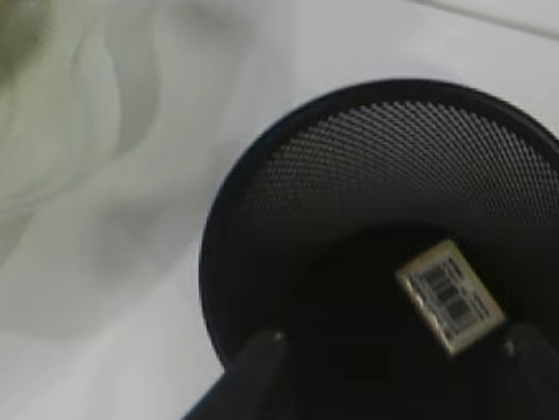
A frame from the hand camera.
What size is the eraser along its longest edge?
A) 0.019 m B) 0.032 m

B

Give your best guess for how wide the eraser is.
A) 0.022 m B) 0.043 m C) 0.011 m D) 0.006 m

A

